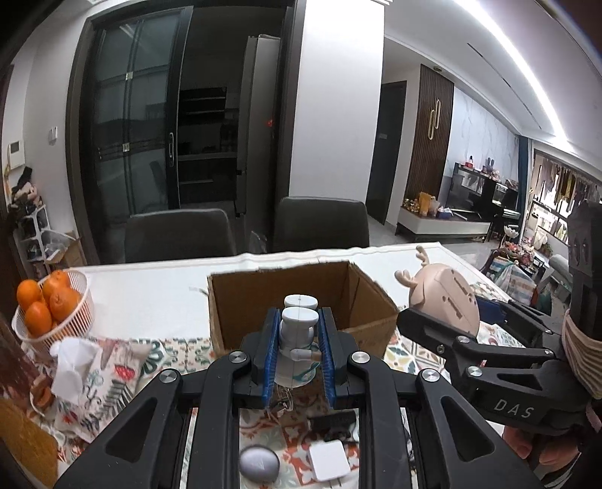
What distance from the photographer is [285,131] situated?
1.236 metres

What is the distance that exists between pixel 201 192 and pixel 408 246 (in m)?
2.949

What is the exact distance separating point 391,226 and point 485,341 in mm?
2734

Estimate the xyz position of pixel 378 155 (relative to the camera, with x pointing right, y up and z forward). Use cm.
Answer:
(120.6, 150.1, 310.1)

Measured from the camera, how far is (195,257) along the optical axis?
2.166 feet

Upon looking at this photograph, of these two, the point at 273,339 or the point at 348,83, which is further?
the point at 348,83

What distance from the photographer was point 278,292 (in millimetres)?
356

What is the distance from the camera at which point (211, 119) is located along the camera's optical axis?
2.656 meters

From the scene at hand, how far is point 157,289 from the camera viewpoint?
0.486 meters

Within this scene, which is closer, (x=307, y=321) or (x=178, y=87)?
(x=307, y=321)

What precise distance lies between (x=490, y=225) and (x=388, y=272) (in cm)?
376.2

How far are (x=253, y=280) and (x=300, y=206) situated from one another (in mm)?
569

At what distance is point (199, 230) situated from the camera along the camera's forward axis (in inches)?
25.91

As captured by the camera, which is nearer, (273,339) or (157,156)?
(273,339)

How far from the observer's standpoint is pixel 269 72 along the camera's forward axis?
3.851 feet

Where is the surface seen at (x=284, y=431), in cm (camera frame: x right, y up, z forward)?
(-1.9, -24.3, 25.3)

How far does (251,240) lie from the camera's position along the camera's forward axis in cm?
177.3
